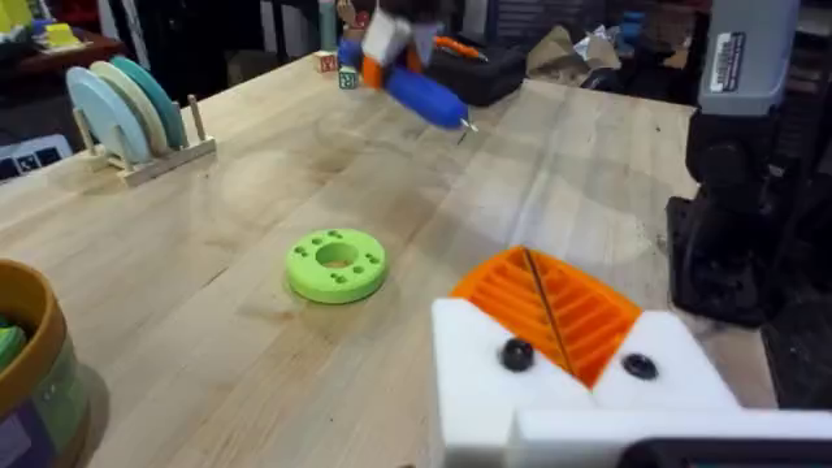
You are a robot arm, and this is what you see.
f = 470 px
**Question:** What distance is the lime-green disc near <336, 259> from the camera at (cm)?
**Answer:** 43.6 cm

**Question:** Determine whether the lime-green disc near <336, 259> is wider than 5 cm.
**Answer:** yes

